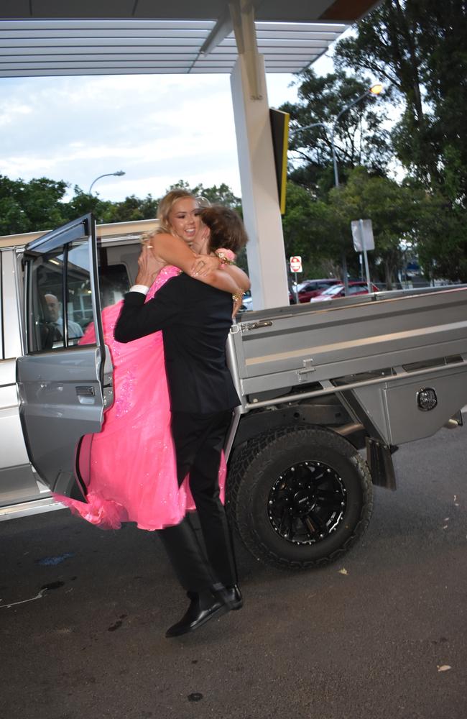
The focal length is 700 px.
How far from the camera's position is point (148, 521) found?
11.2 feet

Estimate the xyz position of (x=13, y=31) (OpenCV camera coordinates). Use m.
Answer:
(-3.22, -4.80, 10.18)

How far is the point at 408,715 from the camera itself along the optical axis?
2645 millimetres

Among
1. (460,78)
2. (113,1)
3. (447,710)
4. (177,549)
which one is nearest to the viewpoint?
(447,710)

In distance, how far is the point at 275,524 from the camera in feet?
13.0

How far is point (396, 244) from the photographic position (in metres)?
37.3

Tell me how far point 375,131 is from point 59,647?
50.2 m

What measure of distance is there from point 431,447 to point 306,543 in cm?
277

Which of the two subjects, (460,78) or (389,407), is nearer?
(389,407)

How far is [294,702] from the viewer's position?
281cm

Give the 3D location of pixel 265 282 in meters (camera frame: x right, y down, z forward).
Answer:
(0.48, -1.15, 10.48)

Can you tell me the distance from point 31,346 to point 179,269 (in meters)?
1.25

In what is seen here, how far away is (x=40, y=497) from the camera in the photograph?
406 centimetres

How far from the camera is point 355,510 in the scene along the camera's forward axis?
4059 millimetres

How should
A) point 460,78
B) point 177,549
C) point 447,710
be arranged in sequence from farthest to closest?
point 460,78 → point 177,549 → point 447,710

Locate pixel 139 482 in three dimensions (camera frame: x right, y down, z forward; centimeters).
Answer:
(-47, 61, 346)

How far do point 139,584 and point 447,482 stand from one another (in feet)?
8.34

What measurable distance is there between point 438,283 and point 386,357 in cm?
3303

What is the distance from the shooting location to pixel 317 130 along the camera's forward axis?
50969 millimetres

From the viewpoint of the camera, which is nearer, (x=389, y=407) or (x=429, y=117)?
(x=389, y=407)

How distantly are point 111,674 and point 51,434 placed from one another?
1.32 metres

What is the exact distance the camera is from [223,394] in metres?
3.44

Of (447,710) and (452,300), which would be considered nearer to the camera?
(447,710)
